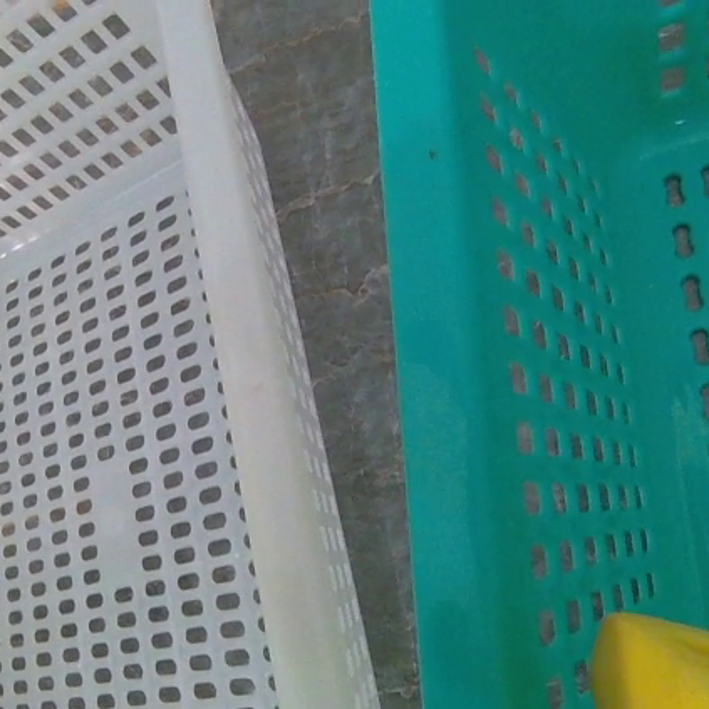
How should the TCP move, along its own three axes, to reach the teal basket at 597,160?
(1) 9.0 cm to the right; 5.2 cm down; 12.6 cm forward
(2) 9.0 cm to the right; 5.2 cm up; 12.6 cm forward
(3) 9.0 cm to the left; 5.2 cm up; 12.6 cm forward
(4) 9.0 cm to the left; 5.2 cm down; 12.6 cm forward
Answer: 2
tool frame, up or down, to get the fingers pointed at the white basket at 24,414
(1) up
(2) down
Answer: 2
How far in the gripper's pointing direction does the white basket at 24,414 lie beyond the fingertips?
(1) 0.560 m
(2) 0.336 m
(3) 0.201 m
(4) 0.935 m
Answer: 3
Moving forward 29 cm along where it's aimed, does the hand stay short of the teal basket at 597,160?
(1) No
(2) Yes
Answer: 1
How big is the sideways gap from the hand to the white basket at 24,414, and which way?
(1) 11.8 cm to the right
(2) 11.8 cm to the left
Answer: 2
